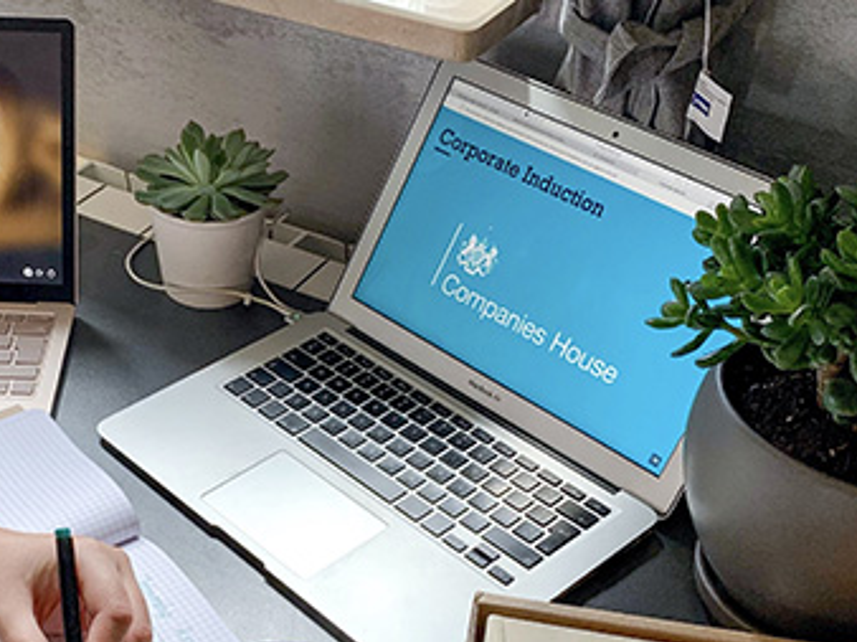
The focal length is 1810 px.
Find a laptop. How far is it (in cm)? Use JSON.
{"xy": [460, 379], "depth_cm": 113.8}
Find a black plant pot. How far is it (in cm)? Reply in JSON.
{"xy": [802, 539], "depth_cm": 90.5}
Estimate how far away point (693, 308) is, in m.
0.932
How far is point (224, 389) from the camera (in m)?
1.154
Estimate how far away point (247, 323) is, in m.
1.232
